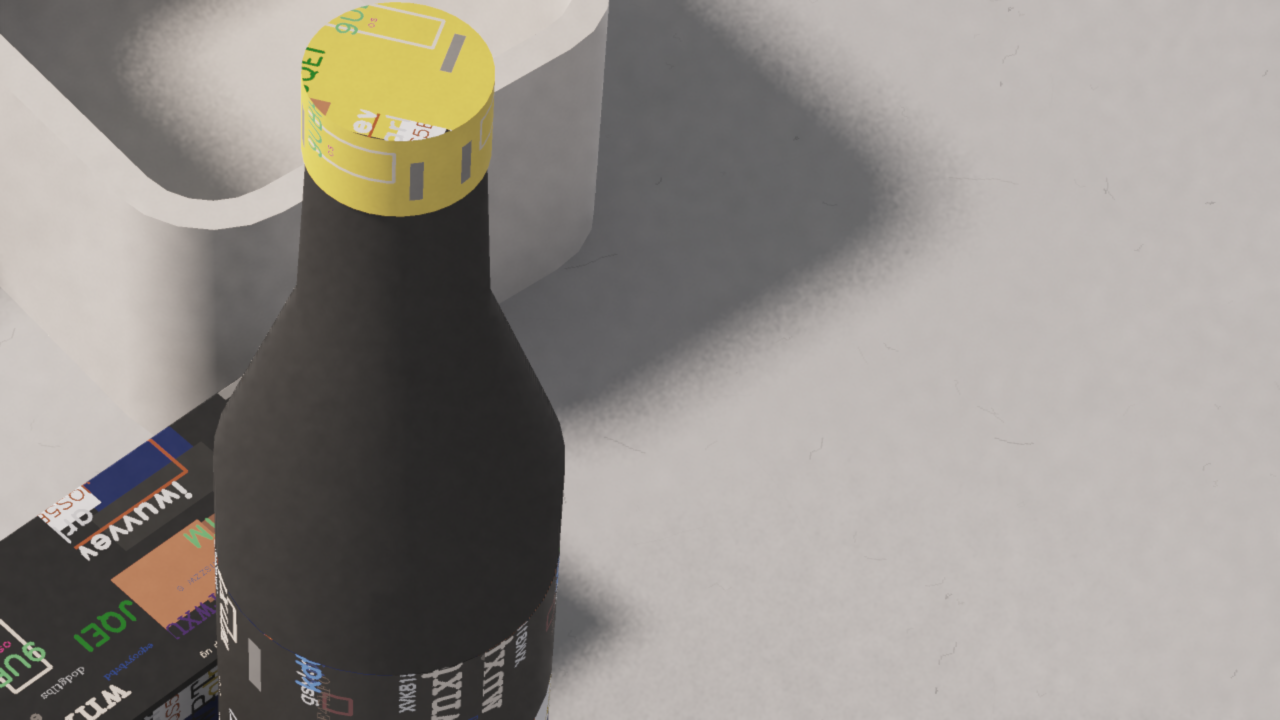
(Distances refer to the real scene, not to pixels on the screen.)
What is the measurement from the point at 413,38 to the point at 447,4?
0.974ft

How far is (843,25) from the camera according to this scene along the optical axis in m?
1.03

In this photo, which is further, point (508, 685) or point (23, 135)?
point (23, 135)

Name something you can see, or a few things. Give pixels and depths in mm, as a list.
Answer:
- bottle (389, 415): 723 mm

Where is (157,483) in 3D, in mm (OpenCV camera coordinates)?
(-95, 24, 877)

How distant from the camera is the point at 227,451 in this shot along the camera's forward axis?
2.459 ft

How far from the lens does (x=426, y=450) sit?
28.62 inches

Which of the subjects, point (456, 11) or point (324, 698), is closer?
point (324, 698)

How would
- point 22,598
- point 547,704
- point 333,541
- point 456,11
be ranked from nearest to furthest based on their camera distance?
point 333,541, point 547,704, point 22,598, point 456,11

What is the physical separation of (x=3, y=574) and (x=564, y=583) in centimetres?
12.2

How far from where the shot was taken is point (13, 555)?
34.01 inches

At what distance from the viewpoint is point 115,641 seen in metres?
0.85

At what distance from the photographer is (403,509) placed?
732 millimetres

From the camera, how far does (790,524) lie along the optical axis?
93.1 cm

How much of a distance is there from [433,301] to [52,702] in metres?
0.17

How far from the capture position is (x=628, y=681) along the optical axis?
90.2 cm

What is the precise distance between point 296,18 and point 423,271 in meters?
0.32

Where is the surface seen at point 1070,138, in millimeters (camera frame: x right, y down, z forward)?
(97, -50, 1009)
